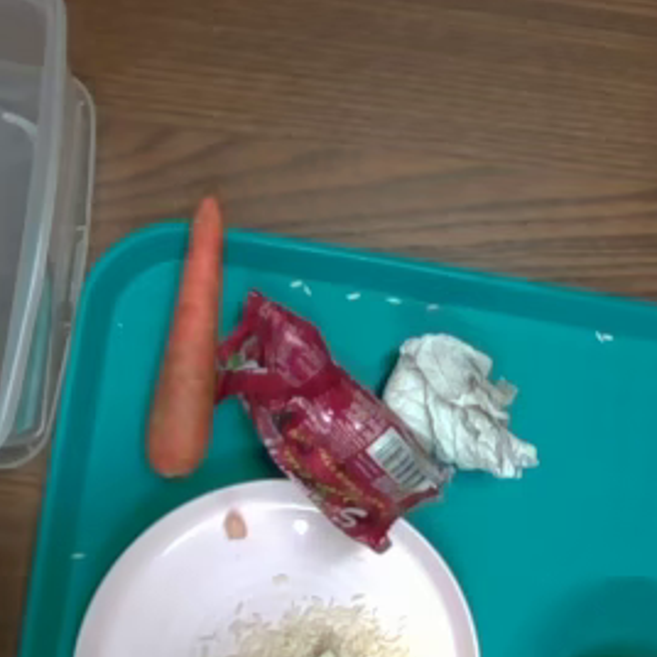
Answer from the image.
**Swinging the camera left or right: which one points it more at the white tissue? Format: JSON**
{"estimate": "right"}

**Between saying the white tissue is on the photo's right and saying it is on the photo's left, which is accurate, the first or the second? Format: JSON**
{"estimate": "the first"}

